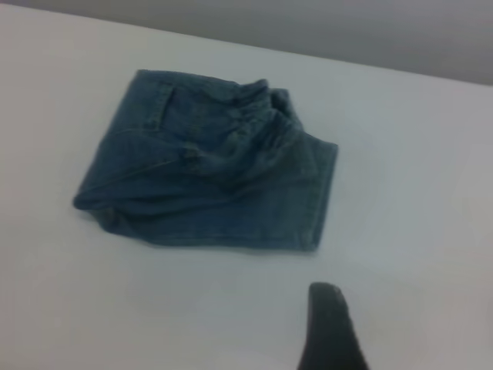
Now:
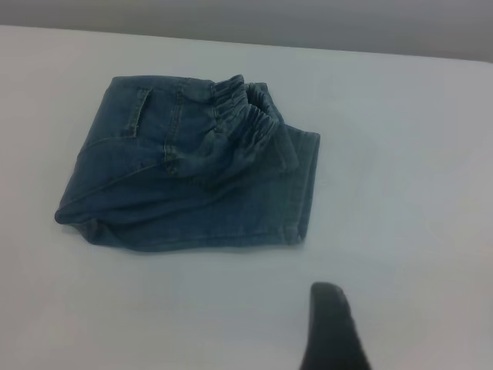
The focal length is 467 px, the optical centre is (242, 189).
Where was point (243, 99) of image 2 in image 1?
[266, 103]
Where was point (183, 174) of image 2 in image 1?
[204, 172]
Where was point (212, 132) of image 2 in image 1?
[235, 133]
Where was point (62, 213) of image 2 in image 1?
[80, 199]
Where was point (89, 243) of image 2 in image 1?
[105, 231]
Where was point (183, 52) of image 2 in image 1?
[207, 51]
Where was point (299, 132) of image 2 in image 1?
[317, 142]
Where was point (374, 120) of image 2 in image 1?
[393, 136]
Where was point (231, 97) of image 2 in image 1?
[255, 100]
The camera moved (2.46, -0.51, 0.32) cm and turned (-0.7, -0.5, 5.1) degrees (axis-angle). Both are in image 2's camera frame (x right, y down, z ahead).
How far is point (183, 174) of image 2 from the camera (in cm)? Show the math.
Match in image 1: (204, 172)
Lens distortion: small
Without the rotation = (204, 172) rotated by (0.7, 0.5, -5.1) degrees = (206, 170)
Disparity in x = 206 - 183 = 23 px
Pixels from centre = 206 - 242 = -36 px
Depth = (focal length * move right - pixels from centre * move ahead) / disparity = (467 * 2.46 - (-36) * 0.32) / 23 = (1148.82 - (-11.52)) / 23 = 1160.34 / 23 = 50.4 cm
